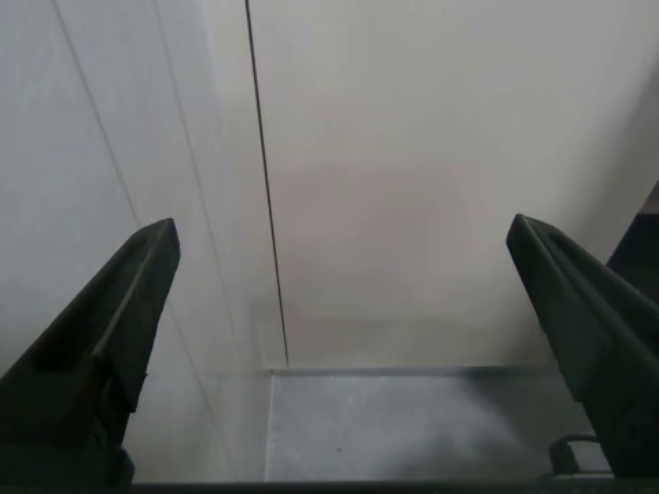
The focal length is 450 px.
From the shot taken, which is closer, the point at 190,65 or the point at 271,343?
the point at 190,65

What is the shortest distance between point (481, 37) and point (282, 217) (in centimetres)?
27.6

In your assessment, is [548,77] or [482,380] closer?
[548,77]

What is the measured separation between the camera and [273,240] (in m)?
0.557

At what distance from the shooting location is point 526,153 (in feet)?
1.586

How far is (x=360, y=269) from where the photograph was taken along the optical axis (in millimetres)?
596

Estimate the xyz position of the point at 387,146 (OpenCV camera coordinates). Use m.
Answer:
(0.060, -0.105, 0.470)

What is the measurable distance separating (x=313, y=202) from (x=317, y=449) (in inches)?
15.68

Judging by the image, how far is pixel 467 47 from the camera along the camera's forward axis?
40.7 centimetres

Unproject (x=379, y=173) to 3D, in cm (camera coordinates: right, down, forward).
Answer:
(5.4, -8.0, 49.3)

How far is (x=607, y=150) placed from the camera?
1.599ft

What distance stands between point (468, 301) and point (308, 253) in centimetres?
24.6

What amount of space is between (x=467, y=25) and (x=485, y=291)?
362mm

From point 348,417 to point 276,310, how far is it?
0.733 feet

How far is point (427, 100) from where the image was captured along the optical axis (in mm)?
438

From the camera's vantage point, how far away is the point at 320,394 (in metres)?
0.744

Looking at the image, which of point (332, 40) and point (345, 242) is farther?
point (345, 242)

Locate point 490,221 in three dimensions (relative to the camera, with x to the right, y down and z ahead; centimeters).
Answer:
(19.3, -3.0, 54.4)

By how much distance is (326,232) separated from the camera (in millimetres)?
549

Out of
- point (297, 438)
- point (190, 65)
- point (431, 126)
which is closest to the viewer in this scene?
point (190, 65)

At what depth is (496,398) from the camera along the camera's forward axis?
2.493ft

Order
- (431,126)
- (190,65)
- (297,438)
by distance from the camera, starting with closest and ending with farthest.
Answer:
(190,65)
(431,126)
(297,438)

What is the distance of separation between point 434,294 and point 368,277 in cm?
10.3
